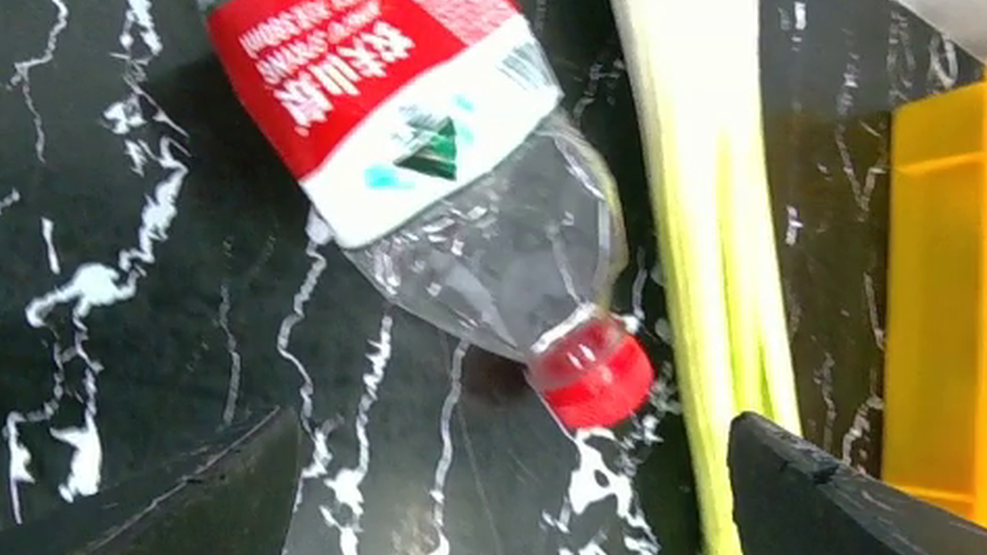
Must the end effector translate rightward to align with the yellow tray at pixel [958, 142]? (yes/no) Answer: Yes
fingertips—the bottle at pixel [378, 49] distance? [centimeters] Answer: 9.3 cm
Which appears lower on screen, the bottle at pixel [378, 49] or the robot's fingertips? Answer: The robot's fingertips
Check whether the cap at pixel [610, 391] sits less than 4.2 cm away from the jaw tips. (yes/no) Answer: No
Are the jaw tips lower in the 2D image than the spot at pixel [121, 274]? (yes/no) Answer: Yes
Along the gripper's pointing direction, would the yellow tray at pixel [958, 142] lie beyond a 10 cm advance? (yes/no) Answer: Yes
